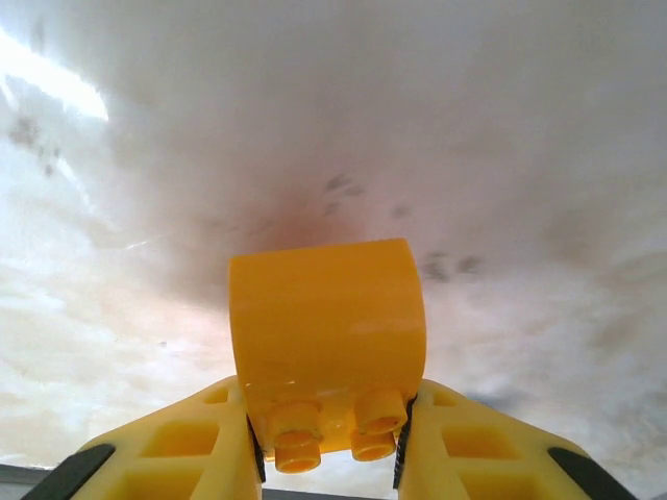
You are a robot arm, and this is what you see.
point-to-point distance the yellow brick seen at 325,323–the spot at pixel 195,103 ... 43 mm.
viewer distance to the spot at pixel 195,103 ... 69 mm.
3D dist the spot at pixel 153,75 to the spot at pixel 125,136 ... 12 mm.
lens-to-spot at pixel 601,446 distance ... 239 mm.
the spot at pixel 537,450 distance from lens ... 62 mm.
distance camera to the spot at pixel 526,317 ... 132 mm.
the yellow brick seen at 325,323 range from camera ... 71 mm.
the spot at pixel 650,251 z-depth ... 120 mm.
